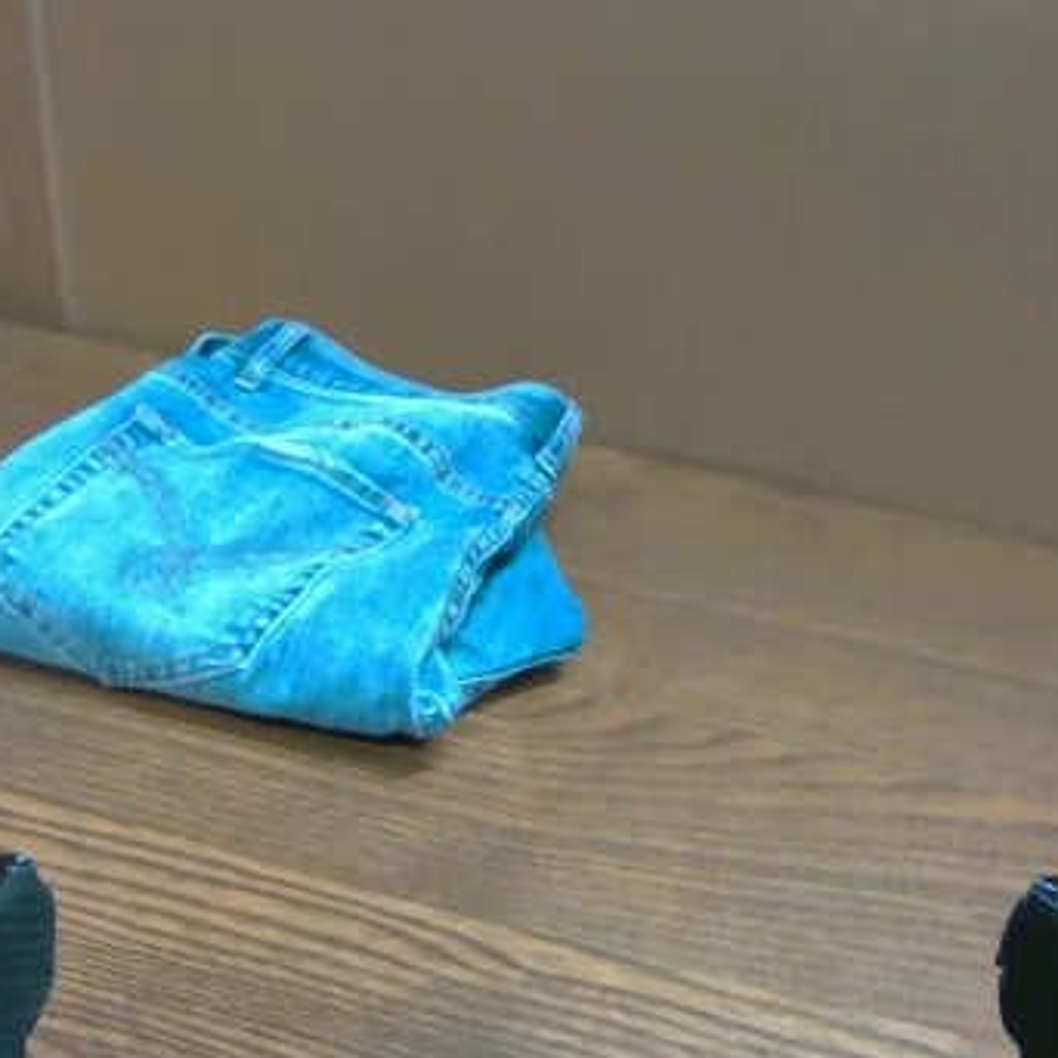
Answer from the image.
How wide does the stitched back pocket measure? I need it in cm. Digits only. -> 12.5
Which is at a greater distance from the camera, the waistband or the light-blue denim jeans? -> waistband
